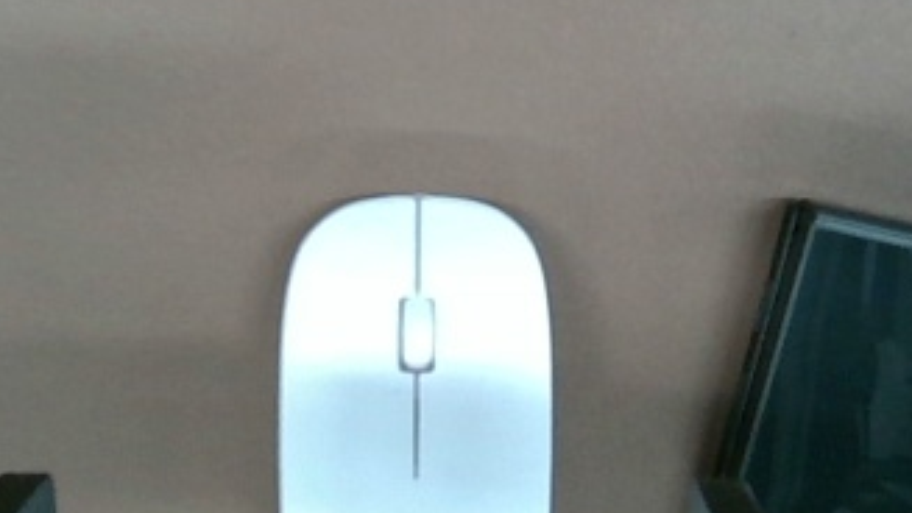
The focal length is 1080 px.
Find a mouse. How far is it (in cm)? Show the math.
Location: (414, 322)
Opposite edges: (280, 436), (550, 436)
Span in the image = 550 - 280 = 270 px
Real span ≈ 5.5 cm
Depth = focal length × real span / span in the image = 1080 × 5.5 / 270 = 22.0 cm
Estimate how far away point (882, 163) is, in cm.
23.3
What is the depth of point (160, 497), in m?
0.243
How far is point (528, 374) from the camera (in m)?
0.218
